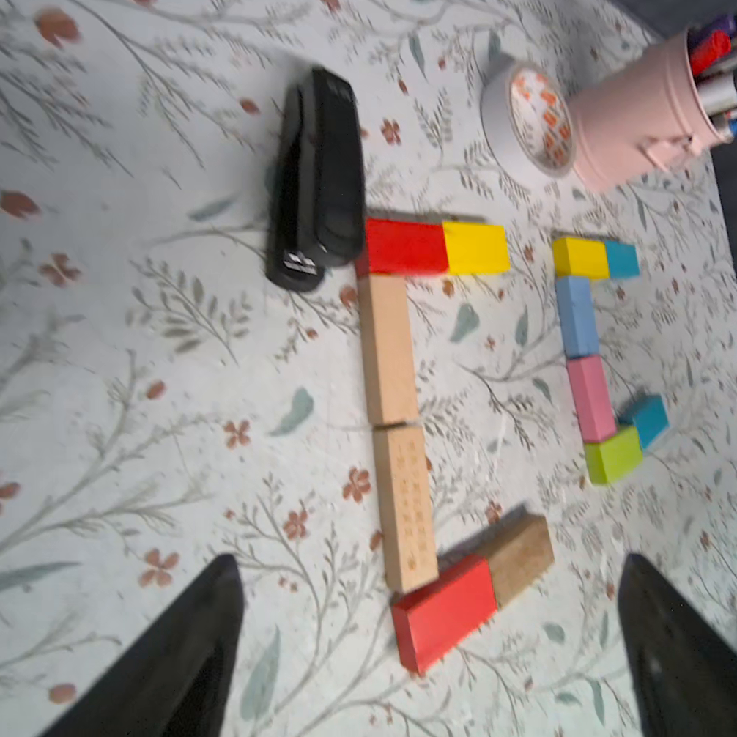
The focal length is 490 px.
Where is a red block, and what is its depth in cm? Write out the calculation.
Pixel: (441, 614)
Endpoints: (398, 647), (489, 573)
Apparent size = sqrt((489 - 398)^2 + (647 - 573)^2) = 117 px
Actual size: about 6.1 cm
Distance = focal length * actual size / apparent size = 490 * 6.1 / 117 = 25.5 cm
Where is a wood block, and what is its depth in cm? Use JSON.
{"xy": [402, 470], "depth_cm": 25.8}
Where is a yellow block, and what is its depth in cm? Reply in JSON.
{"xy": [475, 244], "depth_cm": 32.4}
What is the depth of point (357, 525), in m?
0.250
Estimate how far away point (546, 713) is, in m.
0.311
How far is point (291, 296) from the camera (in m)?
0.249
